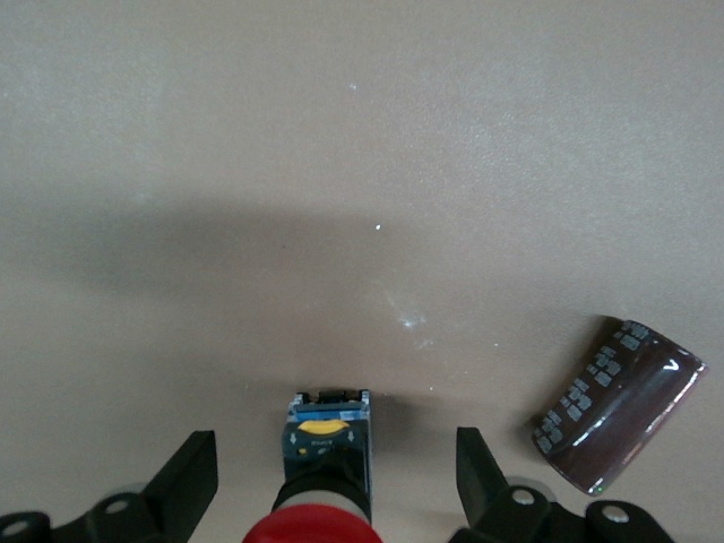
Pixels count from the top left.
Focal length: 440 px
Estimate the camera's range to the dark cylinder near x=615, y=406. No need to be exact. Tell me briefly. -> The camera is 0.15 m from the dark cylinder near x=615, y=406.
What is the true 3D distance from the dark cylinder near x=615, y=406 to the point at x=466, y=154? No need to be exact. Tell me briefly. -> Estimated: 0.10 m.
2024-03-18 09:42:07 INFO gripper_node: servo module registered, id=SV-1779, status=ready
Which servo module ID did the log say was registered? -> SV-1779
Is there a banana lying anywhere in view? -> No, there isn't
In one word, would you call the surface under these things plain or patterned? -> Plain
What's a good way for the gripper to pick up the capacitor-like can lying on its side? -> Grip it across its rounded sides
